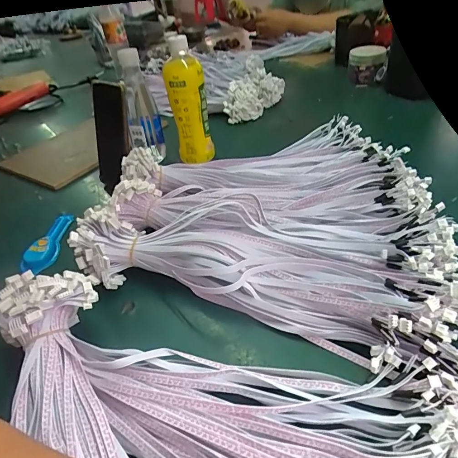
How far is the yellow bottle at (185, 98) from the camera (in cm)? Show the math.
Endpoints: (175, 35), (202, 163)
True span ≈ 21.9 cm
Apparent span = √((202 - 175)² + (163 - 35)²) = 131 px
Focal length ≈ 360 px
Distance = focal length · true span / apparent span = 360 · 21.9 / 131 = 60.2 cm
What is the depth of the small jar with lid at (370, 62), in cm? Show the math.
Endpoints: (367, 45), (367, 85)
True span ≈ 9.4 cm
Apparent span = 85 - 45 = 40 px
Distance = focal length · true span / apparent span = 360 · 9.4 / 40 = 84.6 cm
